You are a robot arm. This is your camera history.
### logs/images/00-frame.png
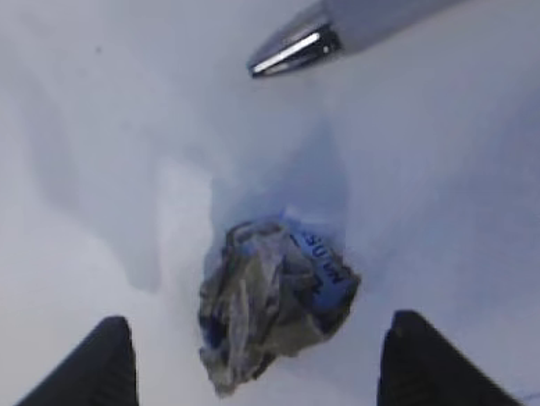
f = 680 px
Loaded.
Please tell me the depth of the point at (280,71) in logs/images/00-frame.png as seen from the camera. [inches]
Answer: roughly 4.5 inches
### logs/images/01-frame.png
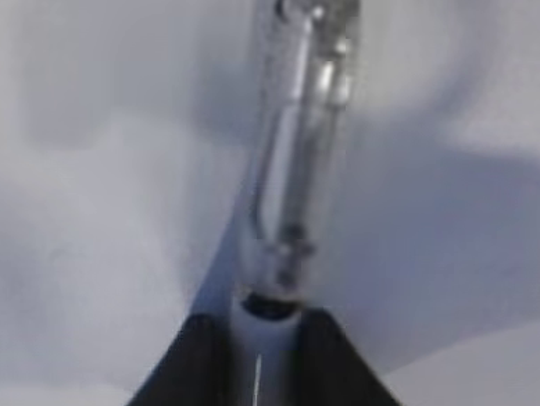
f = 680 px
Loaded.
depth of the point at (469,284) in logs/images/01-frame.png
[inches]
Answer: roughly 4.5 inches
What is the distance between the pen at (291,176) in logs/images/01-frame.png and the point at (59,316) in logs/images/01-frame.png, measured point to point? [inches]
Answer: roughly 2.0 inches
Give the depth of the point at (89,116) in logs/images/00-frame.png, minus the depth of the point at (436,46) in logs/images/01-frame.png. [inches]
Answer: 1.1 inches
